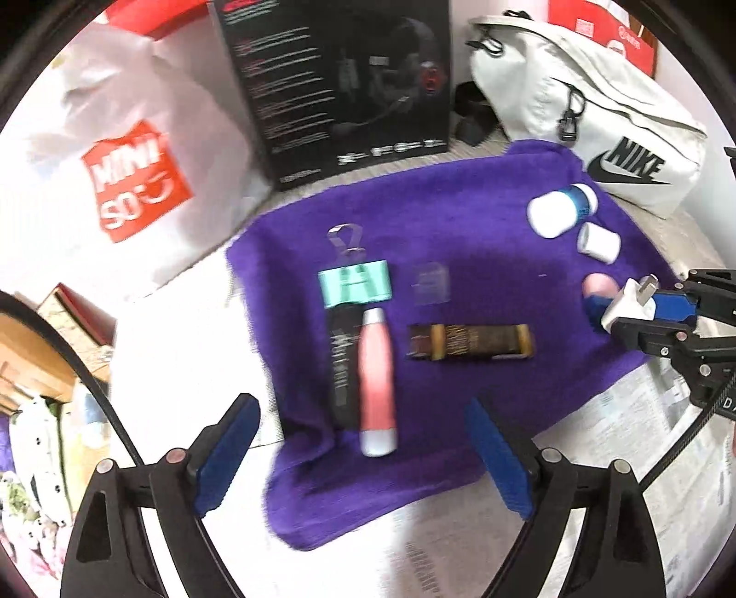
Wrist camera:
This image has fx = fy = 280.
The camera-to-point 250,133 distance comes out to 21.5 cm.
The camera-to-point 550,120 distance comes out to 19.1 cm.
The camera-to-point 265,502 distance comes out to 11.3 cm.
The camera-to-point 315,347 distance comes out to 18.1 cm.
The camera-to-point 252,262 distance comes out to 18.7 cm.
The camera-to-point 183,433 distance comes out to 16.9 cm.
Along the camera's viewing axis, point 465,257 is 20.1 cm out.
